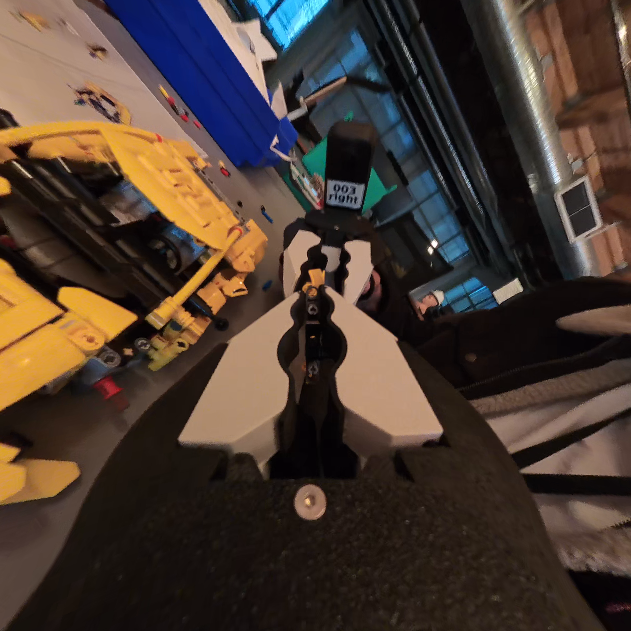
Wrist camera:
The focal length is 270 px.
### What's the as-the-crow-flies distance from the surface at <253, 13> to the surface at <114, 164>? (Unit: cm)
Around 697.7 cm.

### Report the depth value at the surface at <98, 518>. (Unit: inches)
Close to 2.0 in.

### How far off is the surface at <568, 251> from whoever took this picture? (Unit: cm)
The camera is 339.3 cm from the surface at <568, 251>.

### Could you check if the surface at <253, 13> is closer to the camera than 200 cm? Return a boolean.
false

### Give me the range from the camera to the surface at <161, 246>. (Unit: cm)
About 14.6 cm from the camera.

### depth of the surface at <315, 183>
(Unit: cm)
The surface at <315, 183> sits about 118.5 cm away.

